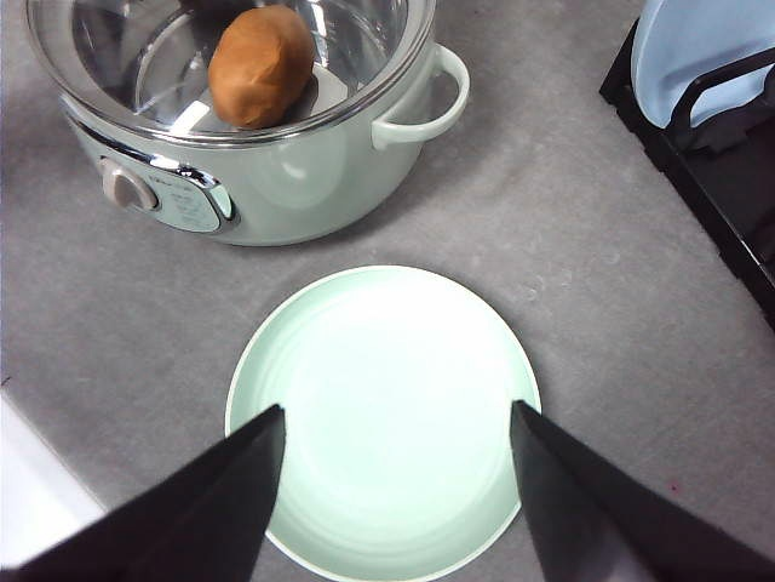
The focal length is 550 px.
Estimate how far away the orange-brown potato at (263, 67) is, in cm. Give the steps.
Actual size ≈ 7.3 cm
Edges: (208, 67), (313, 67)
Size in the image = 313 - 208 = 105 px
Distance = focal length × actual size / size in the image = 550 × 7.3 / 105 = 38.2 cm
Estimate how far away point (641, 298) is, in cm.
41.3
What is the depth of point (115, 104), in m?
0.306
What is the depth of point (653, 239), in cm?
43.2
